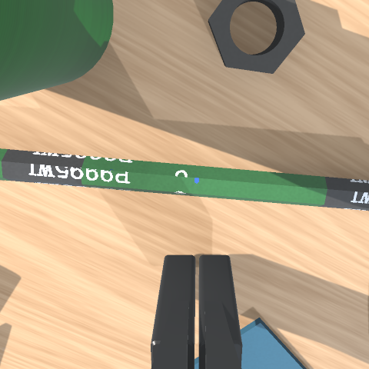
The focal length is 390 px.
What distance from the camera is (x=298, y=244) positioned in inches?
4.57

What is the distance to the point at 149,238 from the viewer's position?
0.386 feet

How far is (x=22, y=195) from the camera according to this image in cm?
11.5

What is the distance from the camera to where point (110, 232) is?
0.118 meters

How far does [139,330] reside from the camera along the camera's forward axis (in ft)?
0.425

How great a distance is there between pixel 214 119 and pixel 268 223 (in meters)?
0.035

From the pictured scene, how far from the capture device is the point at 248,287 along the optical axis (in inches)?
4.80

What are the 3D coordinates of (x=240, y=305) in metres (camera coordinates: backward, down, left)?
(-0.124, 0.039, -0.018)

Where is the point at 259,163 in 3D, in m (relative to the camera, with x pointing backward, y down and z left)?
(-0.108, -0.006, -0.021)

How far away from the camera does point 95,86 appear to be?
0.340 feet

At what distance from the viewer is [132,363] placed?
0.440ft

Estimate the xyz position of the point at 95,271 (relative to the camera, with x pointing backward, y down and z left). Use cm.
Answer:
(-12.3, 2.7, 2.7)

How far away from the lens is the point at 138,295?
0.125 metres

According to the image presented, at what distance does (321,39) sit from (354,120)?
0.023 meters
